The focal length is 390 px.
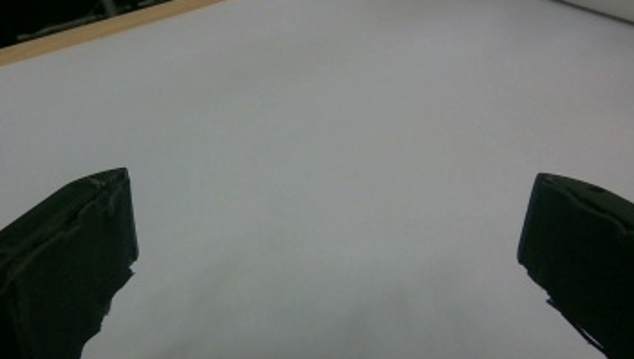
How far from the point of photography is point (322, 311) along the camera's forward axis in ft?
0.547

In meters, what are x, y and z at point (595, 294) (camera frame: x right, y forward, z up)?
(0.052, 0.077, -0.021)

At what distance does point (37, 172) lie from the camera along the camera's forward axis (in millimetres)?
227

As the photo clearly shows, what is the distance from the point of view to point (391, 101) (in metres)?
0.273

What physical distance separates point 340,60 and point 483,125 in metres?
0.122

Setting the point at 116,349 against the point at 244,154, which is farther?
the point at 244,154

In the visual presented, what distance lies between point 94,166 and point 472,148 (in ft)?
0.746

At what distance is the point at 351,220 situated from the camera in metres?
0.200

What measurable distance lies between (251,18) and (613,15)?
0.318 metres

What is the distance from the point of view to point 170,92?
11.25 inches

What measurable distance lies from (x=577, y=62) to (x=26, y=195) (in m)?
0.385

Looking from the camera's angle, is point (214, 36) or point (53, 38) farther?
point (53, 38)

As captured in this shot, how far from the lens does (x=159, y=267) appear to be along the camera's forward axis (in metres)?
0.181

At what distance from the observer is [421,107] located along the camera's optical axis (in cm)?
26.8

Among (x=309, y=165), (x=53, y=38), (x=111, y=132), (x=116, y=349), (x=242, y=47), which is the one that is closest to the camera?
(x=116, y=349)

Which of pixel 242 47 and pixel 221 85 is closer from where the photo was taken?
pixel 221 85

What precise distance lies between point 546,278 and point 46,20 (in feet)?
7.538

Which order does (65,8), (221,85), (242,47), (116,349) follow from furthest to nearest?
1. (65,8)
2. (242,47)
3. (221,85)
4. (116,349)

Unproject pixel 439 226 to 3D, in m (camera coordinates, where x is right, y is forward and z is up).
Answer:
(0.060, 0.198, -0.023)

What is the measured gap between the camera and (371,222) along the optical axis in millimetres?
200

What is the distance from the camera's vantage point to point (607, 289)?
0.074 metres

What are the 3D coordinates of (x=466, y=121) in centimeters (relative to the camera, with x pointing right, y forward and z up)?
(9.5, 25.5, 3.7)

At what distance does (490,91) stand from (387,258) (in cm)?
16.3
